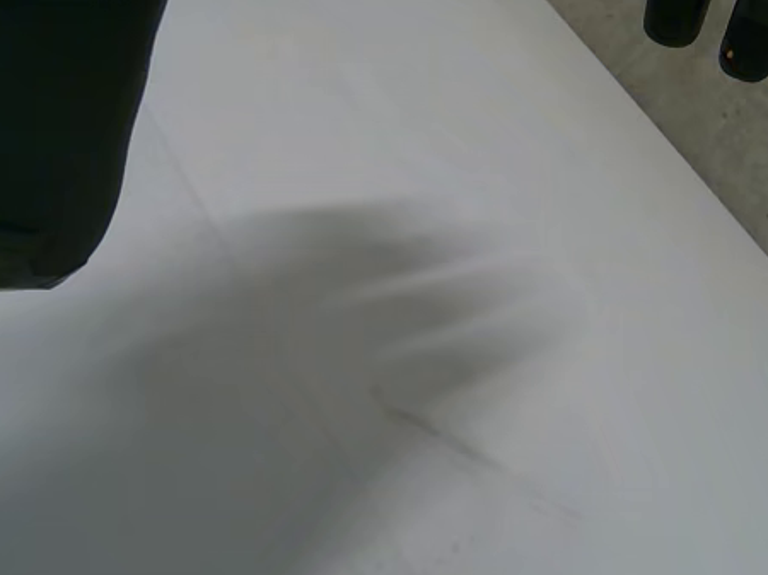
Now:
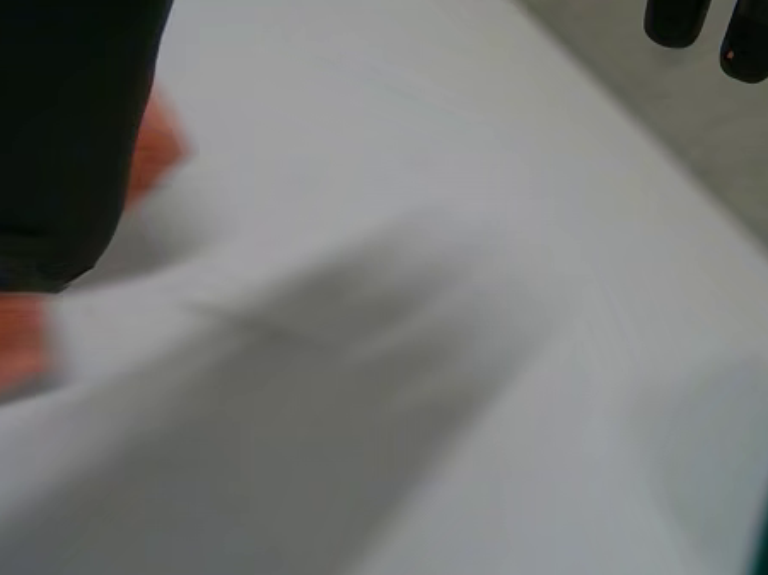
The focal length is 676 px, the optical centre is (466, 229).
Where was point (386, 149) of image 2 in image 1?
[558, 255]
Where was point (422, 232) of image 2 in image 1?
[599, 353]
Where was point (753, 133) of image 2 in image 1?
out of view
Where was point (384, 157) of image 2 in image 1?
[557, 264]
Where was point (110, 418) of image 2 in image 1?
[321, 547]
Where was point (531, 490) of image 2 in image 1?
out of view
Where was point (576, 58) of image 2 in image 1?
[703, 179]
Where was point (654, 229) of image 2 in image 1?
out of view
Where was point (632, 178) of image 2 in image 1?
out of view
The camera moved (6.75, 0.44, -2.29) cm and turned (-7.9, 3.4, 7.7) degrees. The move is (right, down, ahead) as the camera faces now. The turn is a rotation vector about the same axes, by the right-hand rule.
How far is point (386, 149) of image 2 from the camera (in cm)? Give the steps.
In image 1: (558, 255)
Lens distortion: small
Corrected for the turn = (558, 255) rotated by (7.9, -3.4, -7.7) degrees = (514, 152)
Disparity in x = 514 − 386 = 128 px
Pixels from centre = 514 − 466 = 48 px
Depth = (focal length × move right − pixels from centre × move ahead) / disparity = (676 × 6.75 − 48 × (-2.29)) / 128 = (4563 − (-109.92)) / 128 = 4672.92 / 128 = 36.5 cm
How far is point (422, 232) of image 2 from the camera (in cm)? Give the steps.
In image 1: (599, 353)
Lens distortion: small
Corrected for the turn = (599, 353) rotated by (7.9, -3.4, -7.7) degrees = (565, 242)
Disparity in x = 565 − 422 = 143 px
Pixels from centre = 565 − 466 = 99 px
Depth = (focal length × move right − pixels from centre × move ahead) / disparity = (676 × 6.75 − 99 × (-2.29)) / 143 = (4563 − (-226.71)) / 143 = 4789.71 / 143 = 33.5 cm
